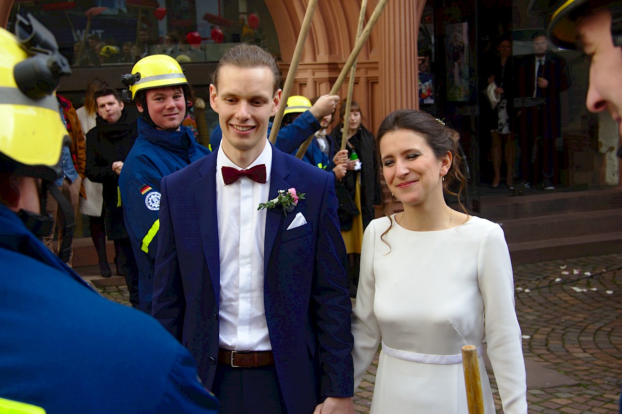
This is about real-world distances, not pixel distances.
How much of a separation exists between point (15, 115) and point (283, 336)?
1448 mm

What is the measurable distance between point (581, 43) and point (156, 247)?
225cm

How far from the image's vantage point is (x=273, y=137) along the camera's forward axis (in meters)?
3.24

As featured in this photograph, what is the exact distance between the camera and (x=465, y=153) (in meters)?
11.1

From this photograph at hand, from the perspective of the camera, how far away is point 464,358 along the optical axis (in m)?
1.81

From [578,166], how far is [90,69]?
765cm

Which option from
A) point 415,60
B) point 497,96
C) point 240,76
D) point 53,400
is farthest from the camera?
point 497,96

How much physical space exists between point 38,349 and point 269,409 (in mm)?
1472

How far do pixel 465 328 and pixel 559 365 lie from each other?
339 centimetres

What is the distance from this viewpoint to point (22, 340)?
1.10 m

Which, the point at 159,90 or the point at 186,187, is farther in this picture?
the point at 159,90

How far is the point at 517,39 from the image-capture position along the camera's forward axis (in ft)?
38.0

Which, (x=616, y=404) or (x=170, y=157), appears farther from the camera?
(x=616, y=404)

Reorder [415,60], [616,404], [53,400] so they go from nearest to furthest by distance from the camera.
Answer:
[53,400], [616,404], [415,60]

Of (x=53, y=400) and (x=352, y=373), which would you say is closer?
(x=53, y=400)

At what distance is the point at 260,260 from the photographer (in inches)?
98.4

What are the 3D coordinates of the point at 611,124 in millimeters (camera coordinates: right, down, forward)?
(4870, -1344, 11422)

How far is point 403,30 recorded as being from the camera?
27.7ft

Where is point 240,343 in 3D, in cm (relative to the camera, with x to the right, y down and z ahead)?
(-25, 47, 245)

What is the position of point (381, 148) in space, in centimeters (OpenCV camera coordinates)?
(27, -22, 267)

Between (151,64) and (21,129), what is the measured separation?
2765mm

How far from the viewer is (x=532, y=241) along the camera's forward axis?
920 cm

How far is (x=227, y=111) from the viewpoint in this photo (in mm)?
2562
